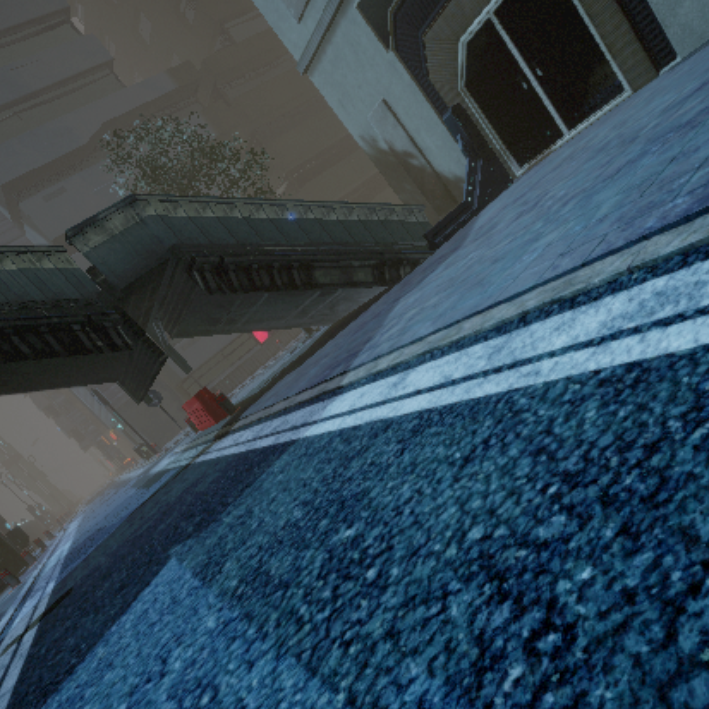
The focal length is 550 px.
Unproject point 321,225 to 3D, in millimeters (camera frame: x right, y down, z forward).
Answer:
(-593, -2595, 11705)

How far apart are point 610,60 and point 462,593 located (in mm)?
12412

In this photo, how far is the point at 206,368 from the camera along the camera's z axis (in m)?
29.7

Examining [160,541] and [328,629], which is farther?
[160,541]

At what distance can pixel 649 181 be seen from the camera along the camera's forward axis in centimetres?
355

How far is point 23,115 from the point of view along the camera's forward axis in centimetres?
2992

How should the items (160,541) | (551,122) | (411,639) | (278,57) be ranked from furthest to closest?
(278,57), (551,122), (160,541), (411,639)

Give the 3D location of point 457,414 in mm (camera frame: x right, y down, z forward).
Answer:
(497, 292, 2543)

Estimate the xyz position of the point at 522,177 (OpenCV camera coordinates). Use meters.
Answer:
(3.96, -4.06, 12.71)

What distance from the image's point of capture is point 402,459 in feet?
8.40

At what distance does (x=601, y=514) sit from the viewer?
124cm

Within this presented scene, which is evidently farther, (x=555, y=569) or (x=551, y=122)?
(x=551, y=122)

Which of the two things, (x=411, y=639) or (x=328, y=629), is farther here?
(x=328, y=629)

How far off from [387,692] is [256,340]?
1172 inches

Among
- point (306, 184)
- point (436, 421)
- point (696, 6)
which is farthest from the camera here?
point (306, 184)

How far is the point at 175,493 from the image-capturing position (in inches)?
317

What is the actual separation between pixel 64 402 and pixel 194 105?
94.7ft

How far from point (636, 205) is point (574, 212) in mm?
1289

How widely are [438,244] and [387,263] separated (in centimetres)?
128

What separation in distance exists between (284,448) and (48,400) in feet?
182

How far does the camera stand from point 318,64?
650 inches

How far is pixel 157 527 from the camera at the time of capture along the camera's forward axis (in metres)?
6.43

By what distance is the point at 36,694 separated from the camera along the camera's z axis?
3.74 meters
